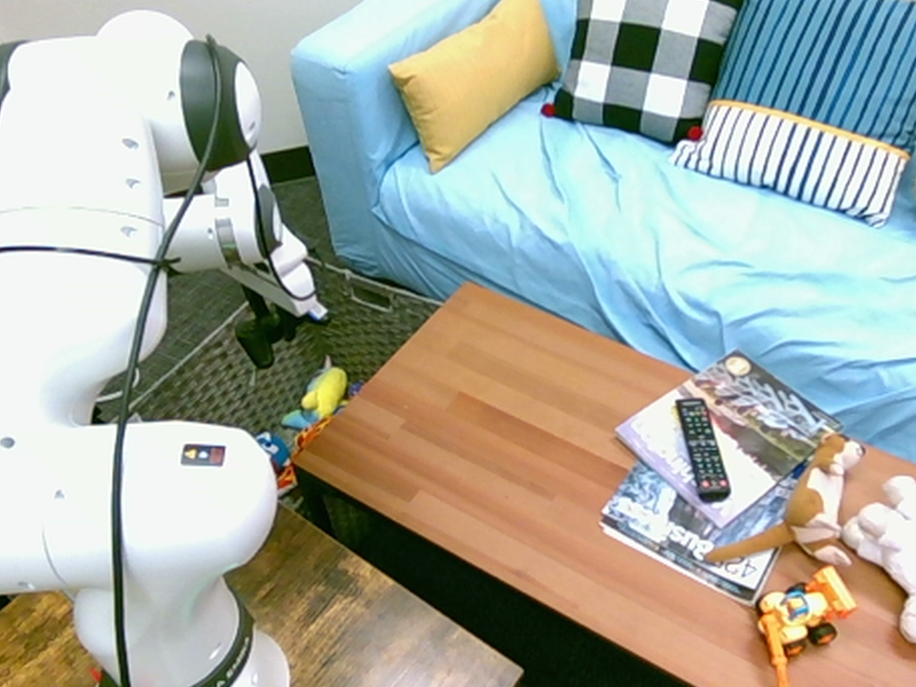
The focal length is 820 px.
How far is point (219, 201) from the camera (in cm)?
105.8
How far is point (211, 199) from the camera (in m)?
1.063
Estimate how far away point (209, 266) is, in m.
1.065
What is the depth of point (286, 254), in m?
1.176
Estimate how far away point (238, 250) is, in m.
1.059
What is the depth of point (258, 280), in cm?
123.8
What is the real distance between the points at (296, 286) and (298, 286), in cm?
0.4
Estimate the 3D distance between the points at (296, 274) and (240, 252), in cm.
13.6
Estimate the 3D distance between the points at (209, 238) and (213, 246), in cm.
1.1
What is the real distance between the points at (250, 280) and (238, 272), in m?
0.027
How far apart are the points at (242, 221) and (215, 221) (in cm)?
3.2
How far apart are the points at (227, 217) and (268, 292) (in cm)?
21.0
